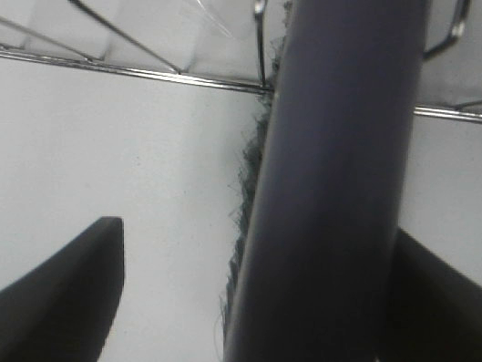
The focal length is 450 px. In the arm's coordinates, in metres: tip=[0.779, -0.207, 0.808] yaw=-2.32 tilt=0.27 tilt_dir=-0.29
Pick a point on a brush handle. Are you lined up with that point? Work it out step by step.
Brush handle: pixel (341, 146)
Where the gripper would land: (258, 180)
Error right in the image ≈ 0.023 m
Error up in the image ≈ 0.031 m
Image right, in the arm's axes = (cos(yaw), sin(yaw)) = (cos(-2.32), sin(-2.32)) = (-0.681, -0.732)
Image up, in the arm's axes = (-sin(yaw), cos(yaw)) = (0.732, -0.681)
Move = error right · image right + error up · image up = 0.023 · (-0.681, -0.732) + 0.031 · (0.732, -0.681) = (0.007, -0.038) m
Goal = tip + move = (0.779, -0.207) + (0.007, -0.038) = (0.786, -0.245) m
Length of the move = √(0.007² + (-0.038)²) = 0.039 m
Lined up (within 0.02 m)? 0.039 ≥ 0.02, so no
